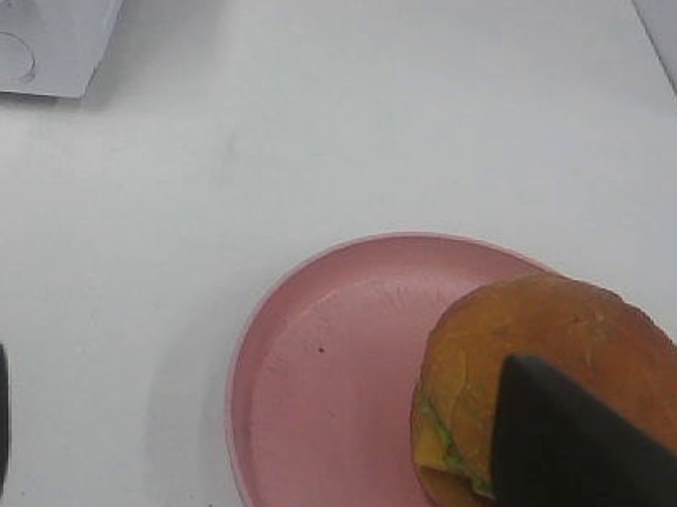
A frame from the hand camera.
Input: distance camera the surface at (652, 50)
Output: I'd say 62.4 cm.
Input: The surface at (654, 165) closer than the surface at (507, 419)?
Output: No.
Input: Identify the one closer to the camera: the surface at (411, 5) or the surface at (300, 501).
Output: Looks like the surface at (300, 501).
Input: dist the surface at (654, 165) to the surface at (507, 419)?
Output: About 46.1 cm.
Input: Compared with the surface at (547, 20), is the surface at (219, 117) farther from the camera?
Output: No.
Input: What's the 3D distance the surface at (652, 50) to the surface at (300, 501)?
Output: I get 43.7 cm.
